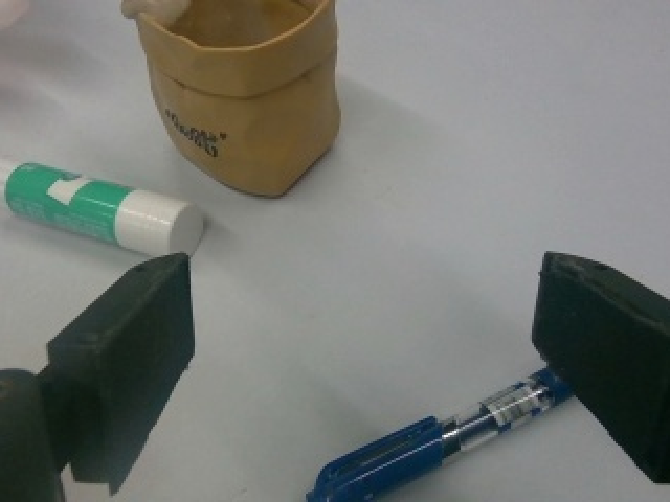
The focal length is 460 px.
point column 298, row 197 / point column 482, row 103 distance (cm) = 11.2
point column 202, row 402 vs point column 482, row 103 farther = point column 482, row 103
point column 333, row 367 camera range (cm) = 16.5
